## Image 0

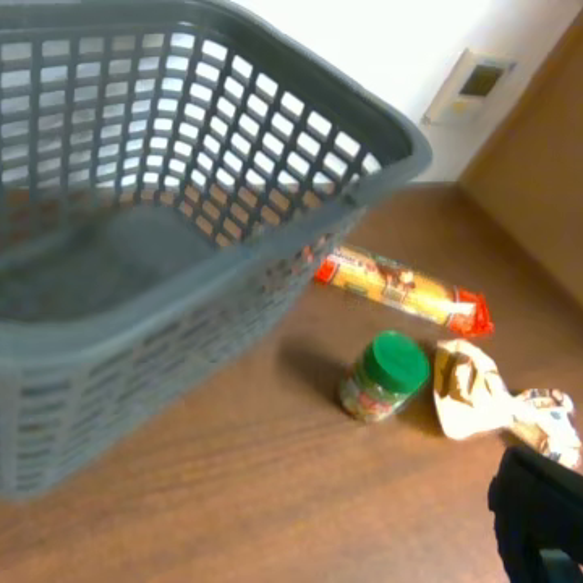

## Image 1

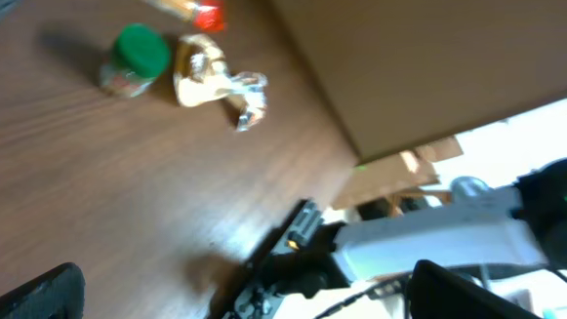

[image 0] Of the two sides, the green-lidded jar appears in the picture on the right.
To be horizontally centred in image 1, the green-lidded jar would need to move right.
